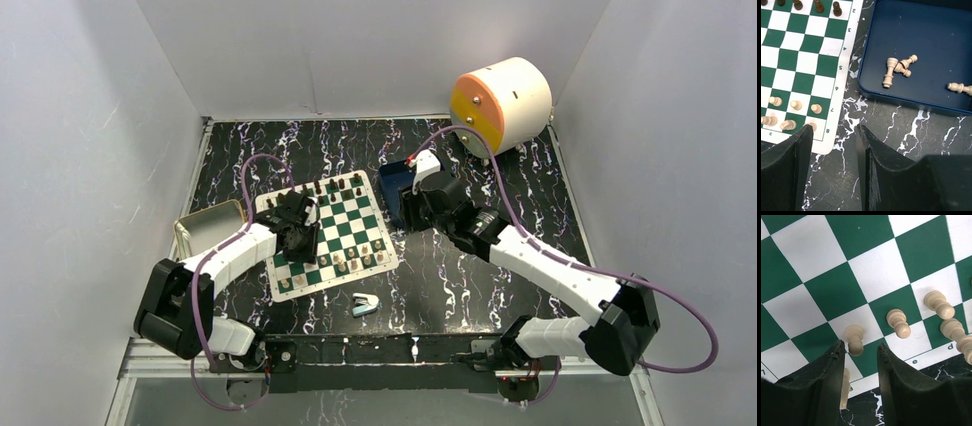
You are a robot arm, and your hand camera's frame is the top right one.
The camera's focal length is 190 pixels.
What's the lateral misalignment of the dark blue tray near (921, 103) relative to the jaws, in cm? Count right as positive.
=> +11.9
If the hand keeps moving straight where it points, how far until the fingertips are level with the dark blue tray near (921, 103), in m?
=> 0.093
